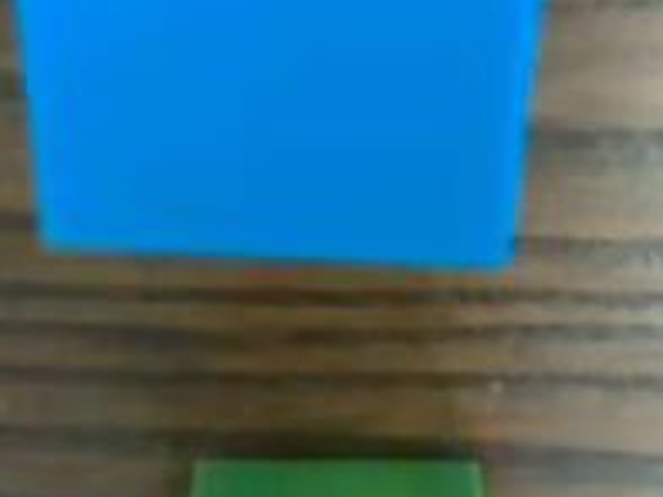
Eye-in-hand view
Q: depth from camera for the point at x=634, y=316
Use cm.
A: Depth: 9.4 centimeters.
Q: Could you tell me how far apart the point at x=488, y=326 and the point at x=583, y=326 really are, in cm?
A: Around 0.8 centimeters.
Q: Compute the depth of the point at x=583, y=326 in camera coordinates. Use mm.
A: The camera is 94 millimeters from the point at x=583, y=326.
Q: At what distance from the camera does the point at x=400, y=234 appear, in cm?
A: I'd say 6.1 centimeters.
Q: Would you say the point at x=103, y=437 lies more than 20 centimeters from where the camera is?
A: Nope
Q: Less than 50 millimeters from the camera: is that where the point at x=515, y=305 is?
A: Nope
